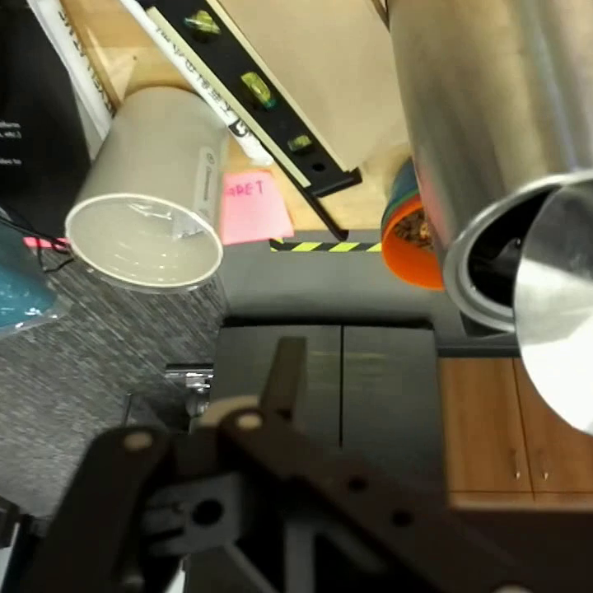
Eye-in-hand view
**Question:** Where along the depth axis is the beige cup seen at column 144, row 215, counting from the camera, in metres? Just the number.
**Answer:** 0.451

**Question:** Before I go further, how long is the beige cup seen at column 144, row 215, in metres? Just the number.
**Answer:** 0.142

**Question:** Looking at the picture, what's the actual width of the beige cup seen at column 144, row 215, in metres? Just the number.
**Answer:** 0.085

